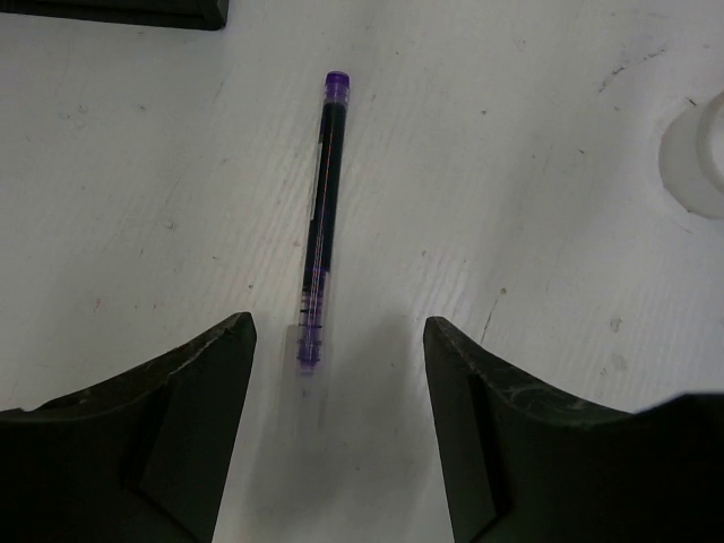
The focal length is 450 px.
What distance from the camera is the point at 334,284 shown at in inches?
6.73

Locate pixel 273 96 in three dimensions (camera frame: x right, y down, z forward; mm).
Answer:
(-32, -71, 174)

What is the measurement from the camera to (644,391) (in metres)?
0.175

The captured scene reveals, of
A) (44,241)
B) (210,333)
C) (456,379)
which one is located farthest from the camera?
(44,241)

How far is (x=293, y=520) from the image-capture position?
164 mm

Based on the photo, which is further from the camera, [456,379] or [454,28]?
[454,28]

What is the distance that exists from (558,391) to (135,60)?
0.611 feet

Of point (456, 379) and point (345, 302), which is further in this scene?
point (345, 302)

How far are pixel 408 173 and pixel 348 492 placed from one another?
0.408 feet

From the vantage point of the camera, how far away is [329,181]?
16.8cm

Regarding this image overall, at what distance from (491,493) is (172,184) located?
5.93 inches

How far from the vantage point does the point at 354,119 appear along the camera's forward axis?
176 mm

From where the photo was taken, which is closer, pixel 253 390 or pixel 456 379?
pixel 456 379

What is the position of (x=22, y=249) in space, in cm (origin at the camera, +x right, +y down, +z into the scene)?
(-12.5, -1.0, 16.5)

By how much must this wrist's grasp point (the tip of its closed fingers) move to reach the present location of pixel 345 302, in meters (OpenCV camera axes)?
(0.002, -0.006, 0.021)

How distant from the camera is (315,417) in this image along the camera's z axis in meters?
0.167

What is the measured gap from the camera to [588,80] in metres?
0.182

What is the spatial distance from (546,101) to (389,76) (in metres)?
0.065

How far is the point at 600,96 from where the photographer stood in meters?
0.182

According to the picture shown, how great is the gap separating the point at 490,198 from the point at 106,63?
0.524 feet

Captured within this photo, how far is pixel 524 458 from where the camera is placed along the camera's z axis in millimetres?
63

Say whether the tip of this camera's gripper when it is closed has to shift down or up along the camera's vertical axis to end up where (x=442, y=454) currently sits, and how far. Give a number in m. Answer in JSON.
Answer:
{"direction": "down", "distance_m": 0.033}

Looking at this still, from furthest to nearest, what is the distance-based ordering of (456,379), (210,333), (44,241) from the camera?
(44,241) → (210,333) → (456,379)

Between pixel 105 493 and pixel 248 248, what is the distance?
4.44 inches

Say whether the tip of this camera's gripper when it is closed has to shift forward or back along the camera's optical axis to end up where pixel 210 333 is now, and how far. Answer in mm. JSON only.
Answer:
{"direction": "back", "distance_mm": 25}

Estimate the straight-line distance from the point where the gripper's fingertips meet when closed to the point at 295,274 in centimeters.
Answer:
3.2

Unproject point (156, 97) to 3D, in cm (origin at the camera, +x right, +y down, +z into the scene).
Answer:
(-7.7, -6.9, 17.2)
